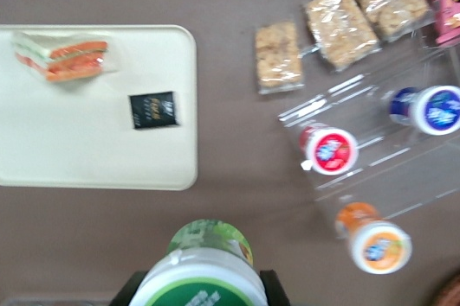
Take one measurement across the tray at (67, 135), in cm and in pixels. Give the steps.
Actual size ≈ 26.9 cm
Edges: (80, 25), (80, 187)
Size in the image = 187 − 25 = 162 px
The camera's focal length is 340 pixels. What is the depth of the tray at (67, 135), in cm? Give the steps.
Distance = focal length × actual size ÷ size in the image = 340 × 26.9 ÷ 162 = 56.5 cm
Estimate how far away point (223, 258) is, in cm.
12.9
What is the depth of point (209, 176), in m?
0.572
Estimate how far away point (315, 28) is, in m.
0.486
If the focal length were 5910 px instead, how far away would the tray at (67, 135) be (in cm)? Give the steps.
Distance = focal length × actual size ÷ size in the image = 5910 × 26.9 ÷ 162 = 981.4 cm
